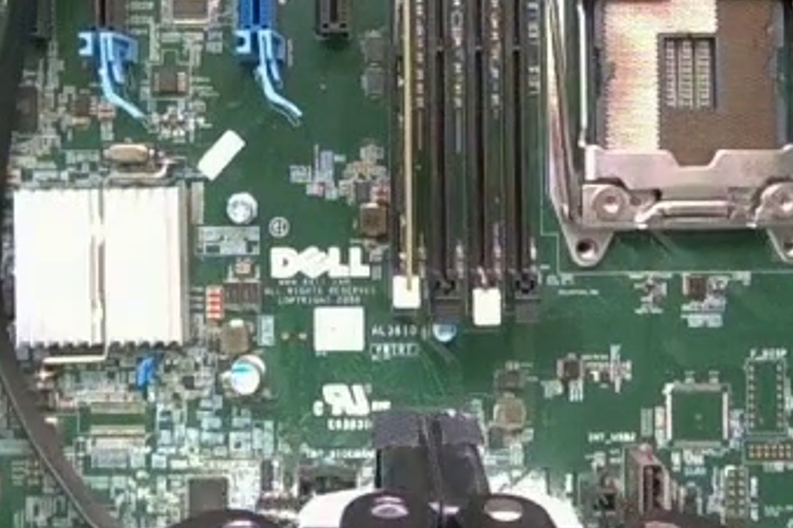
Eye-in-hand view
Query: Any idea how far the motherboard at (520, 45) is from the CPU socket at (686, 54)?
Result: Approximately 0.05m.
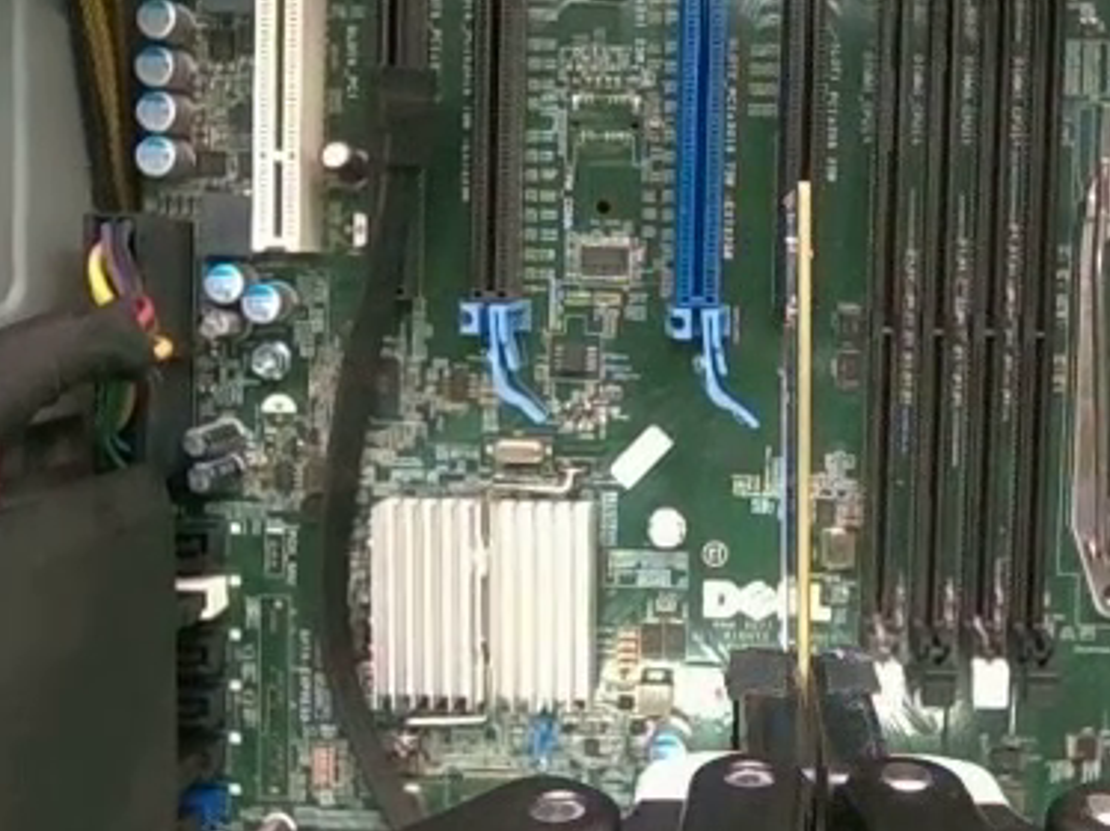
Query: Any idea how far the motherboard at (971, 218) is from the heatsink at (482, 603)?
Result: Approximately 0.13m.
